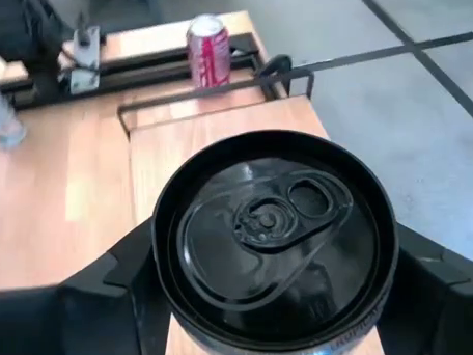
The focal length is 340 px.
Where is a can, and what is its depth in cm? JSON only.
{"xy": [209, 54], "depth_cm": 49.2}
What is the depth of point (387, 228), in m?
0.079
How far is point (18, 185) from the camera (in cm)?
51.1
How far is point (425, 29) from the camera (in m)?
1.910
